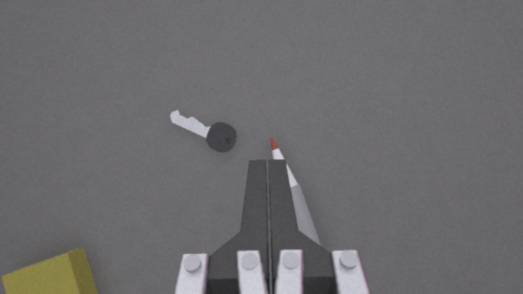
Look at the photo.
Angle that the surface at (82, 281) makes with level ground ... 90 degrees
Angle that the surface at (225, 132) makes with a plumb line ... 90 degrees
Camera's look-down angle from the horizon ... 84 degrees
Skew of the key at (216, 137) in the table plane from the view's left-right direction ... 24 degrees
